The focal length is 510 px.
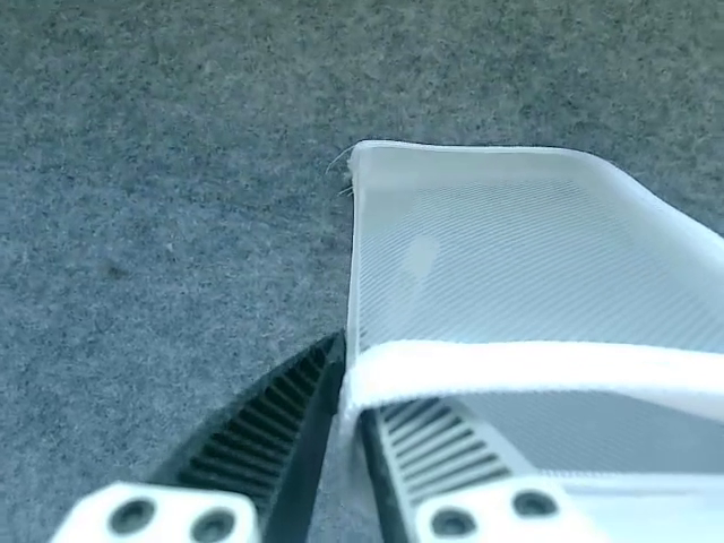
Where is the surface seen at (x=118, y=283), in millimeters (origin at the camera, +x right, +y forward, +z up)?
(-133, 283, -10)

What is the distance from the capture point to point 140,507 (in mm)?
73

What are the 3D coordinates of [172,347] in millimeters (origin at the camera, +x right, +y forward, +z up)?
(-100, 276, -44)

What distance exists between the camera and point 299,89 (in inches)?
11.82

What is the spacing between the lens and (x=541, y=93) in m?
0.292

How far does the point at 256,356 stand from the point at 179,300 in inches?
2.09

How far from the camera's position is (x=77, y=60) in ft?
1.018

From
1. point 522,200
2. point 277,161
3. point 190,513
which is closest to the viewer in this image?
point 190,513

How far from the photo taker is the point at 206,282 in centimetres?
28.2

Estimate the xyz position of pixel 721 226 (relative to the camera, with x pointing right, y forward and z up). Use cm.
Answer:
(19.1, 27.1, 2.0)

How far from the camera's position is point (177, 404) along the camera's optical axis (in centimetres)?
27.0

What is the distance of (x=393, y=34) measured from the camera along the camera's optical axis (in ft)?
0.998

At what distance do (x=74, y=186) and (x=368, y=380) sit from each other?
0.263 meters

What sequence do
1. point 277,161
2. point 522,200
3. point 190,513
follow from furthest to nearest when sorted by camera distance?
1. point 277,161
2. point 522,200
3. point 190,513

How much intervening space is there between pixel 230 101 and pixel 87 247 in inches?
4.56

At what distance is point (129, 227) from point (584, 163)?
0.832 ft

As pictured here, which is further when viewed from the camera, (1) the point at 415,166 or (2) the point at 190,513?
(1) the point at 415,166

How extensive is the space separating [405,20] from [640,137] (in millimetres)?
150

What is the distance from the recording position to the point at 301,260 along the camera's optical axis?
0.923 feet

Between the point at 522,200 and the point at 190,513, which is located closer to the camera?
the point at 190,513

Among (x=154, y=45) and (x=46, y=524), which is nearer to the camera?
(x=46, y=524)

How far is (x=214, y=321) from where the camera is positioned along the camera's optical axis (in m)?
0.277

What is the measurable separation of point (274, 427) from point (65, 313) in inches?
9.30
